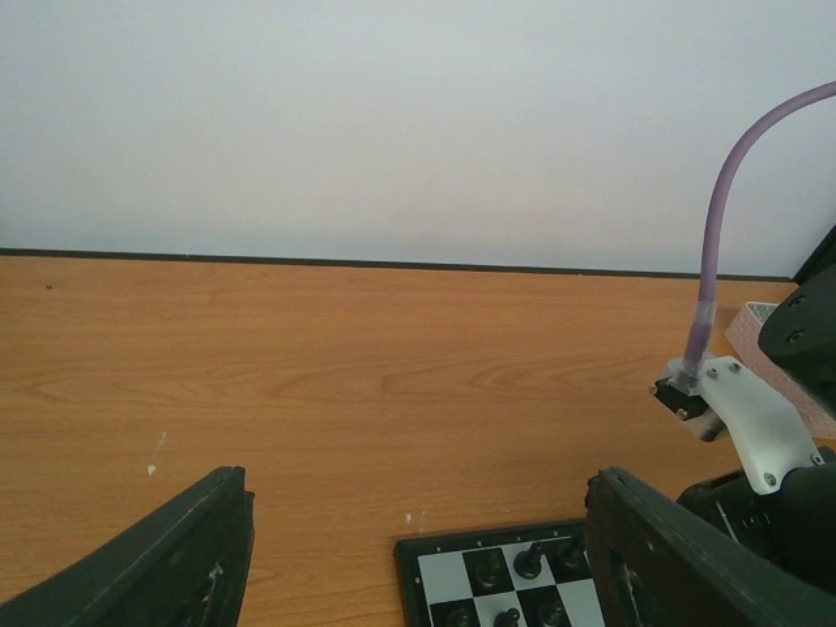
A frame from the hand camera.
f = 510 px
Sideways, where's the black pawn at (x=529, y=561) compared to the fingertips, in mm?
It comes to 79 mm right.
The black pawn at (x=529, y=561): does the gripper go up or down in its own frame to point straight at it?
Go down.
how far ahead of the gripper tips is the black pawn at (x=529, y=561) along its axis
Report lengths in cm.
Close to 18.4 cm.
